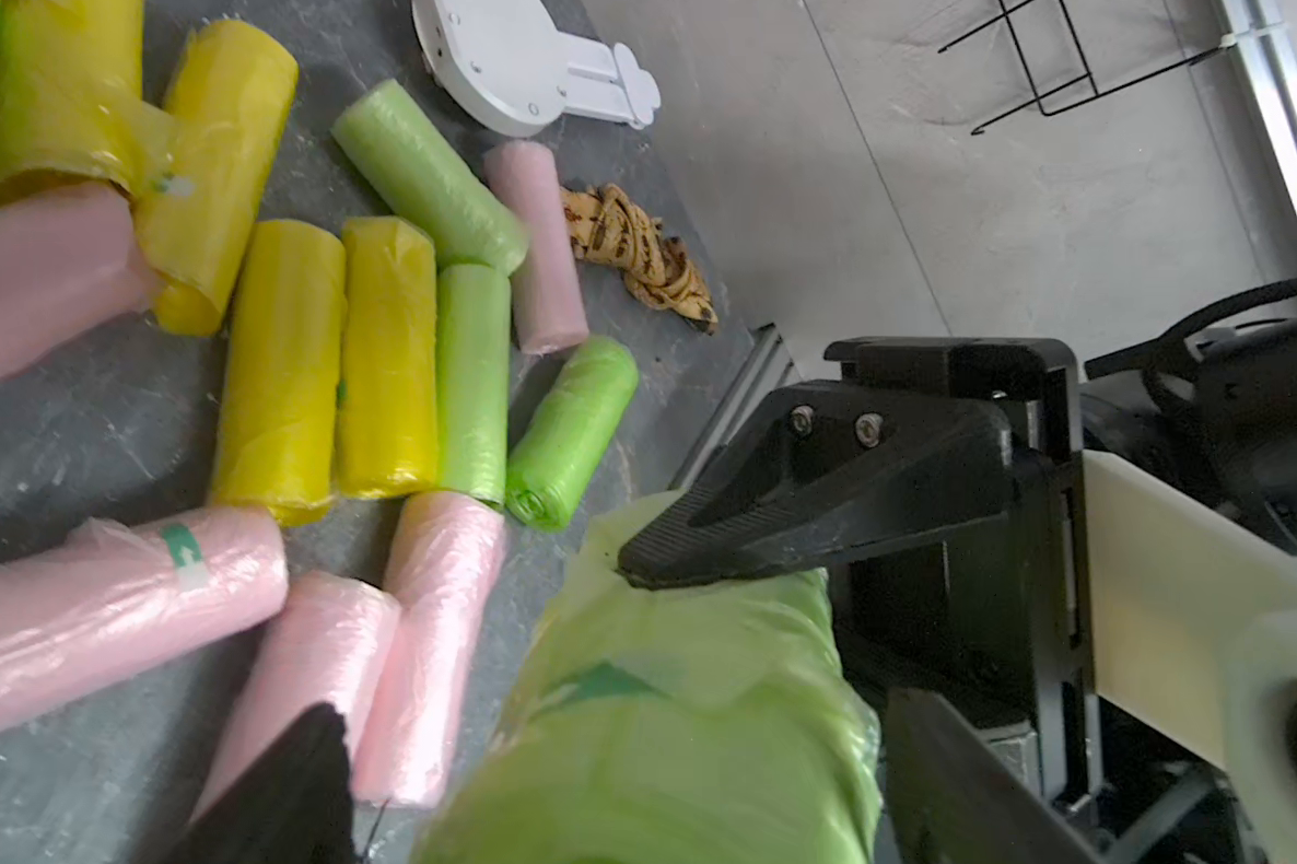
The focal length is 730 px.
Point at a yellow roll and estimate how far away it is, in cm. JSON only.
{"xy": [386, 359], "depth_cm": 36.9}
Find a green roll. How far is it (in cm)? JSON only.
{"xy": [553, 459], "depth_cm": 45.6}
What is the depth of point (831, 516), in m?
0.133
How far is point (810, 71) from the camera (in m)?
0.735
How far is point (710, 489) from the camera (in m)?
0.143
